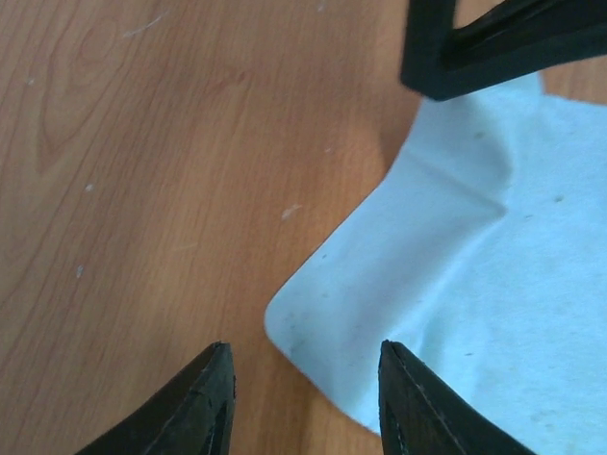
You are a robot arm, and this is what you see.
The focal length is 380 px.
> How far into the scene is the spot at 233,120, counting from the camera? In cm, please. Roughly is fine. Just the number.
16
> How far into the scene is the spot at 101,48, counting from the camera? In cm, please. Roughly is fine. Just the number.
18
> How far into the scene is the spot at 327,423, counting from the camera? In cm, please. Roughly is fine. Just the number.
12
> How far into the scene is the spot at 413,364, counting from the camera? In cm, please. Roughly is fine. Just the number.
8
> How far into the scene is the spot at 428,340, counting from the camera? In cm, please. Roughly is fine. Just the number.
13
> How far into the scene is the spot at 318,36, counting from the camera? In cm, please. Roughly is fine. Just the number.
17
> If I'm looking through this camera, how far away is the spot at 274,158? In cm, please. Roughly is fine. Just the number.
15
